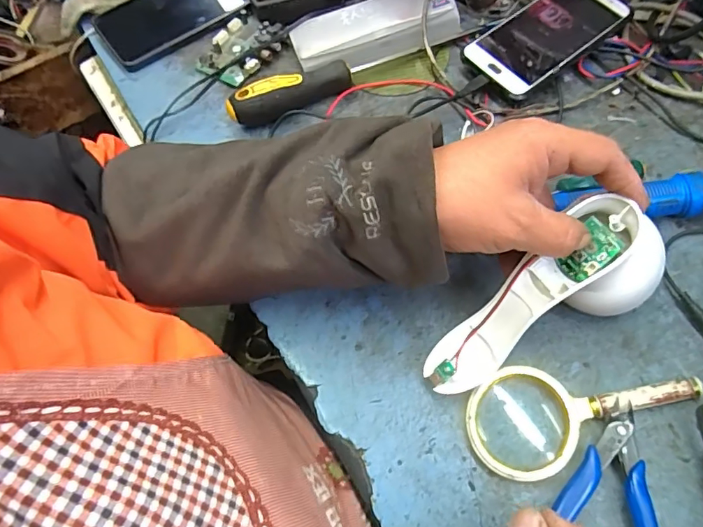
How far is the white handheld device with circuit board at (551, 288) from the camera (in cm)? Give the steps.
Endpoints: (634, 202), (445, 394)
Physical size ≈ 17.3 cm
Size in the image = sqrt((634 - 445)^2 + (394 - 202)^2) = 269 px
Focal length ≈ 500 px
Depth = focal length * physical size / size in the image = 500 * 17.3 / 269 = 32.2 cm
